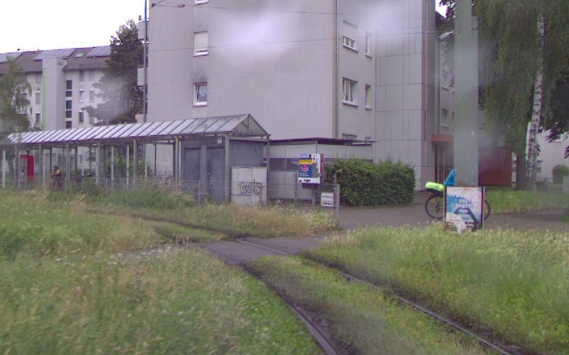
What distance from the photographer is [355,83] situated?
114ft

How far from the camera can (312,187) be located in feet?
82.1

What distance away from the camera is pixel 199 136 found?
27767mm

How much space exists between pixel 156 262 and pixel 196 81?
28.2 metres

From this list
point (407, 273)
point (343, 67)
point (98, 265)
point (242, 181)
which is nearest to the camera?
point (98, 265)

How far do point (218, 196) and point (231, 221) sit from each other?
3.58 metres

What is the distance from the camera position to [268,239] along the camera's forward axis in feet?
47.7

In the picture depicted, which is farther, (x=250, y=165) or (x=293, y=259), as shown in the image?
(x=250, y=165)

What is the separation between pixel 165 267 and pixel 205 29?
29.0 meters

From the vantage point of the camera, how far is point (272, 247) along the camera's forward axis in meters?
13.1

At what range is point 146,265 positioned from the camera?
26.4 ft

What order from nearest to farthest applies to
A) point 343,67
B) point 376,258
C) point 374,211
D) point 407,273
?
point 407,273, point 376,258, point 374,211, point 343,67

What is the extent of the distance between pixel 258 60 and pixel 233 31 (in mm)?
2129

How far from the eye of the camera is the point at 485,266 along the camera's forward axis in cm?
874

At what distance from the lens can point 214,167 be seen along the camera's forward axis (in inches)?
962

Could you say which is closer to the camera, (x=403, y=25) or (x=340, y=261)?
(x=340, y=261)

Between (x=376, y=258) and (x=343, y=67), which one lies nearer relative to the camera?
(x=376, y=258)

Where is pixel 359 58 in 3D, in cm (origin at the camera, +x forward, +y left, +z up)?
(3461, -367, 573)

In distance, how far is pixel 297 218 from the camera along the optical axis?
1601 cm

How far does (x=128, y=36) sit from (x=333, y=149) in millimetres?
49036

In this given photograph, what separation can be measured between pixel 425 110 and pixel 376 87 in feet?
9.18

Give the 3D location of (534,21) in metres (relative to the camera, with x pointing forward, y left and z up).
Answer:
(26.10, -8.84, 5.44)

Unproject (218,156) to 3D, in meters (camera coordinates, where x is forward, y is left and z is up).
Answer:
(24.31, 2.41, 0.73)
